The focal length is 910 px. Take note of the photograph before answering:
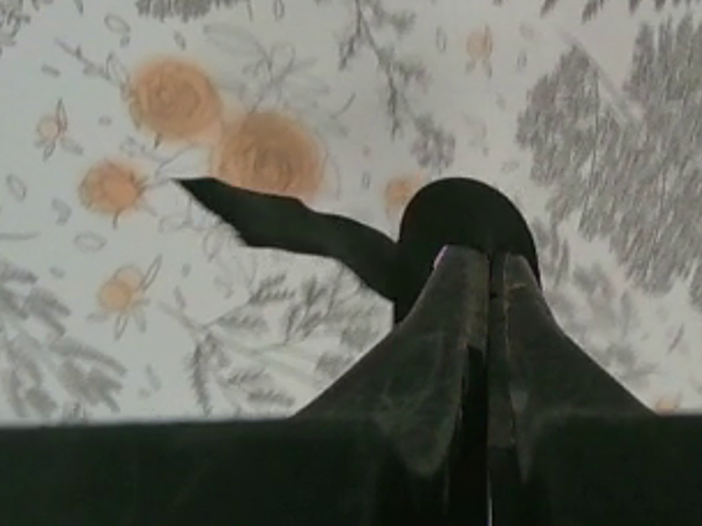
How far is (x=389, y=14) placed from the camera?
343 mm

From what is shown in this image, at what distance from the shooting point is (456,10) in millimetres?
345

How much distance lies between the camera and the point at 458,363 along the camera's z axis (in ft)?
0.313

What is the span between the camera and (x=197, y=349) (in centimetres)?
35.3

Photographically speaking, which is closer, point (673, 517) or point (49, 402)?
point (673, 517)

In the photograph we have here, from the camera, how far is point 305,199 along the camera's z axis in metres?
0.350

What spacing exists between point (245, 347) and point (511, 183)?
120mm

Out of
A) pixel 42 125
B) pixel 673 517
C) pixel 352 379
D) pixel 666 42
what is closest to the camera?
pixel 673 517

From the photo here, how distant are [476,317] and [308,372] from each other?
254 mm

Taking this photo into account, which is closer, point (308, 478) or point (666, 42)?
point (308, 478)

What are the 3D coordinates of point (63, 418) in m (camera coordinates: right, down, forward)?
(-0.102, 0.055, 0.351)

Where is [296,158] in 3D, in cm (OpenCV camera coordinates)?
(-2.0, -4.0, 34.7)

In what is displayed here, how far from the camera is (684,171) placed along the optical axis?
0.367 meters

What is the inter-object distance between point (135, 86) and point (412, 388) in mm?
272

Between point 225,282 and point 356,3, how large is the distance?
117 mm

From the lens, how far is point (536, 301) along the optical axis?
0.115 metres

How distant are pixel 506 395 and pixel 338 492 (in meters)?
0.050

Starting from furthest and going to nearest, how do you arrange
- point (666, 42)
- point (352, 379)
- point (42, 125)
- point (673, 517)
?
point (666, 42) → point (42, 125) → point (352, 379) → point (673, 517)

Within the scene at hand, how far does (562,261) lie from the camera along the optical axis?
1.199 feet

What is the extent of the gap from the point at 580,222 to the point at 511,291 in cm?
25.6

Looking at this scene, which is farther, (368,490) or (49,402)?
(49,402)

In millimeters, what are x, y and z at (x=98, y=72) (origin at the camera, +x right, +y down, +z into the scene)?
(-90, -69, 334)

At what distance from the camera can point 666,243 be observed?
37.1cm
